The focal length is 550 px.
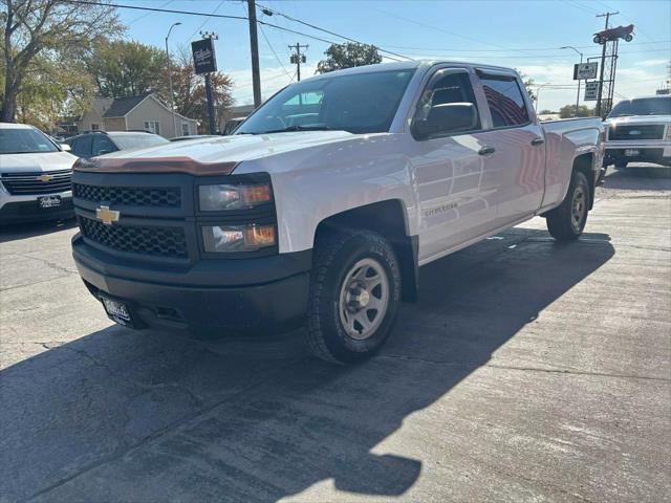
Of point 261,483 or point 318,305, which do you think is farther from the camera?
point 318,305

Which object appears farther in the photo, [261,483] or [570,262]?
[570,262]

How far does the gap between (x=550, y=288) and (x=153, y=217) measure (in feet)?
12.4

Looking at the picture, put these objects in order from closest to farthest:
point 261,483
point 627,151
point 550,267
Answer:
point 261,483 < point 550,267 < point 627,151

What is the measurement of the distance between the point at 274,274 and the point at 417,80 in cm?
212

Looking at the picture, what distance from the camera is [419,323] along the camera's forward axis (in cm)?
438

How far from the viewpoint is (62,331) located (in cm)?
441

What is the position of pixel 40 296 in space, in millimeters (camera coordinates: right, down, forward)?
(-2899, 438, 5375)

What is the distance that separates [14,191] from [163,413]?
7342 mm

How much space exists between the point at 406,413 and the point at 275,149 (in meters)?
1.64

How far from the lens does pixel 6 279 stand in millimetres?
6059

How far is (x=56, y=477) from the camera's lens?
2.54 meters

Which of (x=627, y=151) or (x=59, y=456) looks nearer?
(x=59, y=456)

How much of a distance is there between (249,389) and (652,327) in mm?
3061

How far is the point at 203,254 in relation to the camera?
2.86m

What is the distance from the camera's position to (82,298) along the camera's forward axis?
5.28 metres

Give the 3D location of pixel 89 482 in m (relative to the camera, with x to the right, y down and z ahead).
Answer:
(-1.12, 1.05, 2.49)

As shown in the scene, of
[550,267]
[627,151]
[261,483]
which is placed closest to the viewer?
[261,483]

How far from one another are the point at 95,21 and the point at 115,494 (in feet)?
116

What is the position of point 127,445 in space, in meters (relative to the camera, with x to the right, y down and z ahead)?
(-1.05, 0.99, 2.77)

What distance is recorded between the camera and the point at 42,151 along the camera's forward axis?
401 inches

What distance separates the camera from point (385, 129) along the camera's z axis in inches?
148

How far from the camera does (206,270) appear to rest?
2812mm
